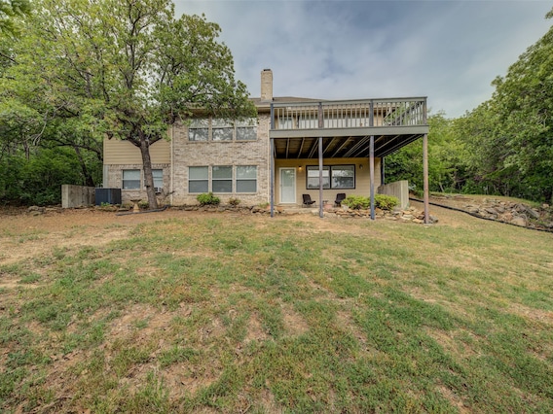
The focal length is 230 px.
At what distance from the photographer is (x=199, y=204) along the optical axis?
1154 cm

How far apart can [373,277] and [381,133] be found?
6.51 metres

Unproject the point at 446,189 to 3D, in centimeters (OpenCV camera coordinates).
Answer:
(1638, -166, 2312)

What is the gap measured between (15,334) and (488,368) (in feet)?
14.7

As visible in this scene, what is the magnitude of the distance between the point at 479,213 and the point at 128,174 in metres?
17.5

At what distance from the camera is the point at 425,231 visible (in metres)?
6.84

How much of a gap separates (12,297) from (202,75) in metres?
8.98

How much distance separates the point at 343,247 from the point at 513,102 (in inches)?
527

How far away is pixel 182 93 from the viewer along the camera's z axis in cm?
882

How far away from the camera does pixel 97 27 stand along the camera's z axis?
26.0 feet

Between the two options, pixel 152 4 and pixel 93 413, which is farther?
pixel 152 4

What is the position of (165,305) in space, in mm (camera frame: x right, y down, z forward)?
(-1401, 1234, 2823)

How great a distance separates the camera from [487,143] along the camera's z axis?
13809 millimetres

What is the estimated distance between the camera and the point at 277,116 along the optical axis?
11379 millimetres

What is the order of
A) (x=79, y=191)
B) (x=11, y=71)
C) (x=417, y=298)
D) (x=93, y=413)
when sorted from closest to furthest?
(x=93, y=413) < (x=417, y=298) < (x=11, y=71) < (x=79, y=191)

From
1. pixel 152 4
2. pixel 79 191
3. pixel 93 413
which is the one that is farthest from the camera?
pixel 79 191

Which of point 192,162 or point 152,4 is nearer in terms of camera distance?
point 152,4

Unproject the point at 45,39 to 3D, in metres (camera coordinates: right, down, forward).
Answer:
(-8.05, -5.84, 7.66)

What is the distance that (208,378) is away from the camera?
1875mm

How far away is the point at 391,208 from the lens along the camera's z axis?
30.3 ft

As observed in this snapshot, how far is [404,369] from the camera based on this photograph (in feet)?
6.67

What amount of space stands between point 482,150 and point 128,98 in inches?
741

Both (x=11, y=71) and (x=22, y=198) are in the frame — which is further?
(x=22, y=198)
